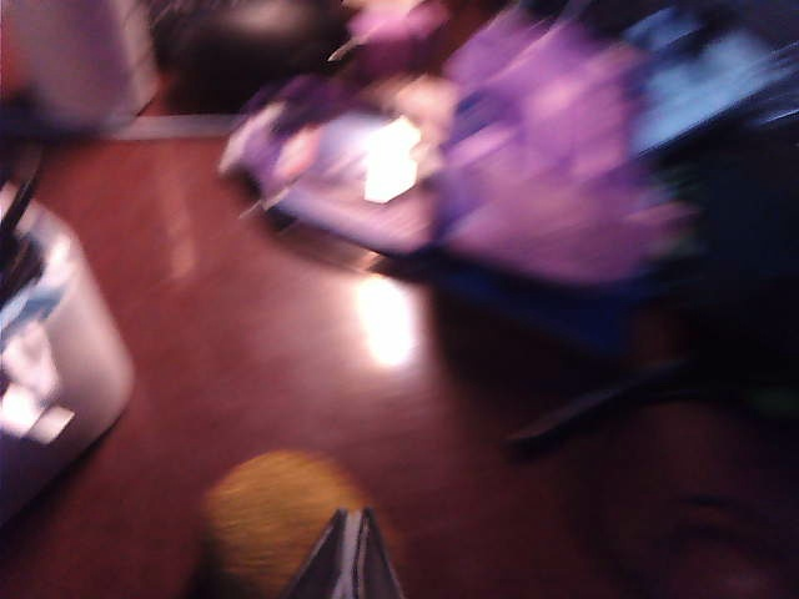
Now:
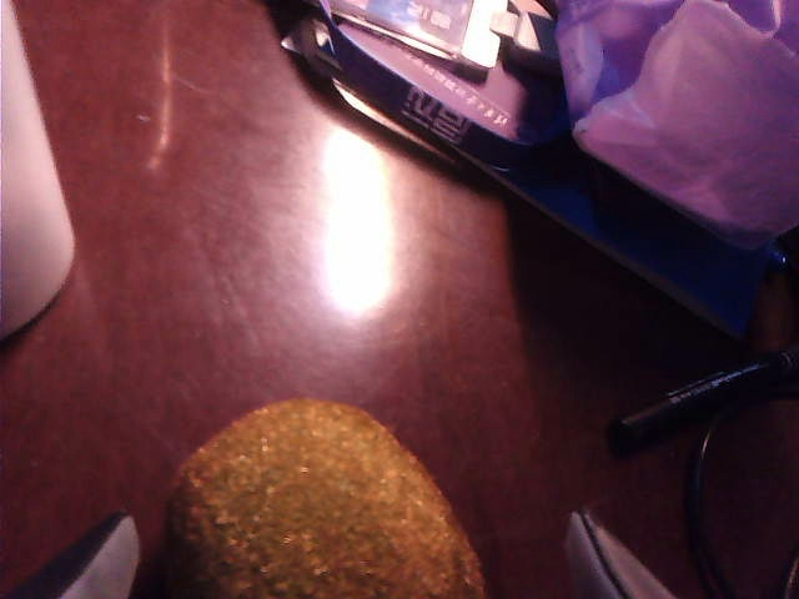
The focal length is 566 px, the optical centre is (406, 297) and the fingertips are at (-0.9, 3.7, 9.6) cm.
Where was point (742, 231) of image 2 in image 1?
[591, 284]
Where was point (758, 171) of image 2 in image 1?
[596, 241]
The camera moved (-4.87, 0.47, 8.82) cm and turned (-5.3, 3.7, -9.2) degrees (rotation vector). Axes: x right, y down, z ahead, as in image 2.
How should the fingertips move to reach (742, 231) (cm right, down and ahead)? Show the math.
In image 1: (591, 284)
Lens distortion: small
With the camera's turn undone = (591, 284) rotated by (5.3, -3.7, 9.2) degrees = (556, 259)
Shift in x = 556 - 742 = -186 px
Pixels from centre = 556 - 406 = 150 px
Depth = (focal length × move right - pixels from centre × move ahead) / shift = (566 × (-4.87) - 150 × 8.82) / (-186) = (-2756.42 - 1323) / (-186) = -4079.42 / (-186) = 21.9 cm
Right of the camera = (x - centre x) × depth / focal length = (742 - 406) × 21.9 / 566 = 13.0 cm
Down from the camera = (y - centre y) × depth / focal length = (231 - 297) × 21.9 / 566 = -2.6 cm
From the fingertips = (right, down, depth) - fingertips = (13.0, -2.6, 21.9) - (-0.9, 3.7, 9.6) = (13.9, -6.3, 12.3) cm
Would the fingertips close on that exact spot? no
